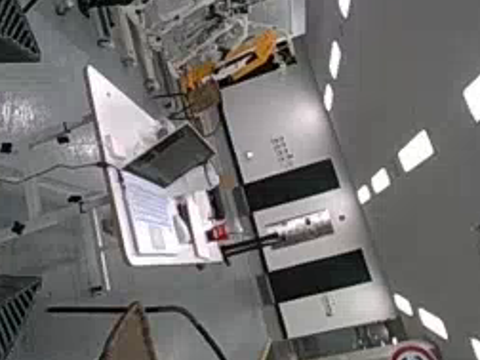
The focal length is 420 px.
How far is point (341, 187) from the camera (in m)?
8.76
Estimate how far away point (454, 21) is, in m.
3.28
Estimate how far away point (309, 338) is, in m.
8.93
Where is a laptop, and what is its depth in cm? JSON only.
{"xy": [181, 151], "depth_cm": 129.8}
